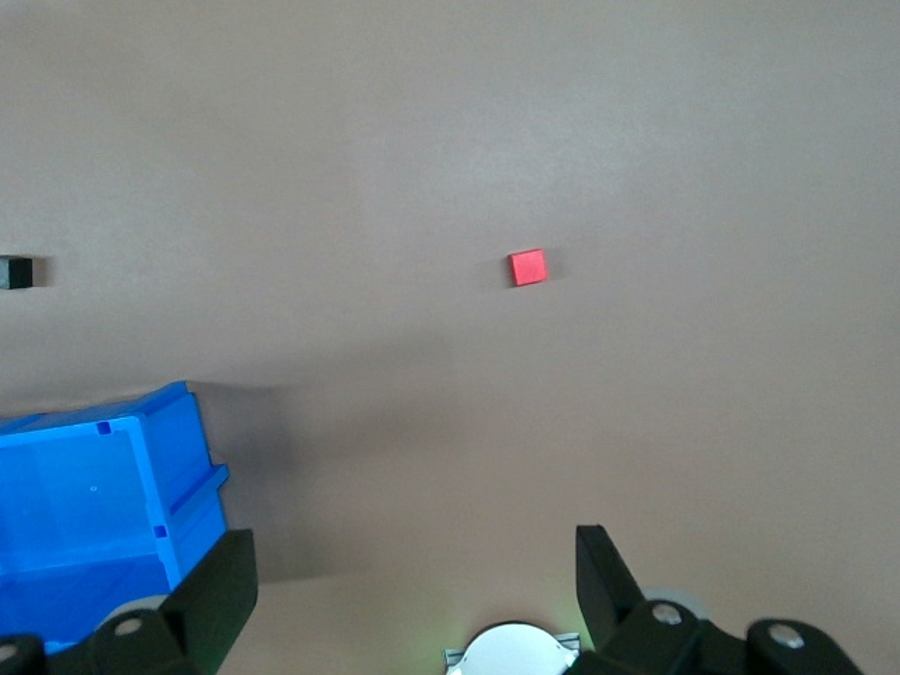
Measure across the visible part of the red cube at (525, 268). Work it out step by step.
True span ≈ 4.2 cm
Edge pixels: (511, 271), (546, 264)
Span in pixels = √((546 - 511)² + (271 - 264)²) = 36 px
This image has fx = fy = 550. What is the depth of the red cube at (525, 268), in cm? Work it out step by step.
Depth = focal length × true span / span in pixels = 550 × 4.2 / 36 = 64.2 cm
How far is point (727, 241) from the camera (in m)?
0.640
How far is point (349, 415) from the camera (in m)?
0.690
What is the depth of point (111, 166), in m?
0.638
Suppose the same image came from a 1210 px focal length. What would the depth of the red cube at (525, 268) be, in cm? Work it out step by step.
Depth = focal length × true span / span in pixels = 1210 × 4.2 / 36 = 141.2 cm
